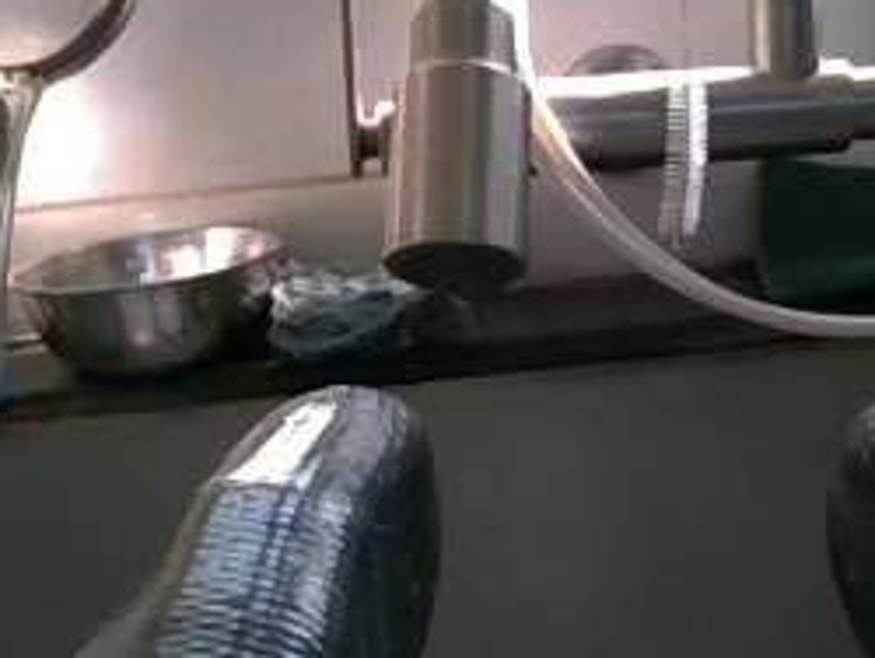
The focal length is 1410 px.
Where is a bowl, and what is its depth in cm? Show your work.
Position in the image: (138, 302)
Edges: (35, 323), (270, 283)
Apparent size = sqrt((270 - 35)^2 + (323 - 283)^2) = 238 px
Actual size ≈ 6.9 cm
Depth = focal length * actual size / apparent size = 1410 * 6.9 / 238 = 40.9 cm
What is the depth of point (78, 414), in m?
0.407
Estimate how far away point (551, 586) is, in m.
0.439
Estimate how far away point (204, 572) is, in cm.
7.0
